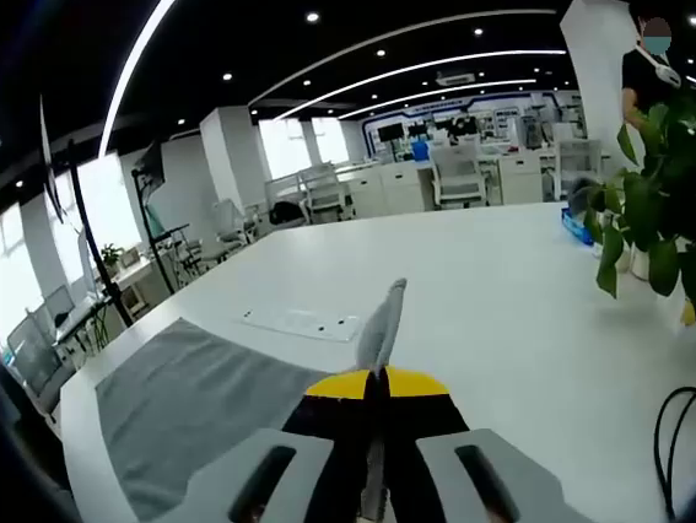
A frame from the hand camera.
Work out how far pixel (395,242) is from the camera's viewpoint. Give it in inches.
About 26.2 in.
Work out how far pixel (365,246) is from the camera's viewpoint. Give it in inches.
About 27.4 in.
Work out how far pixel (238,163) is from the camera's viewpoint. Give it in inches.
About 162.9 in.
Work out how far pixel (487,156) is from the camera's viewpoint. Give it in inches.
About 81.9 in.
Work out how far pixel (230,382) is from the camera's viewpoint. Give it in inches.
About 12.9 in.
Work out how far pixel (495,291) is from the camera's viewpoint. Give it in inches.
About 14.1 in.
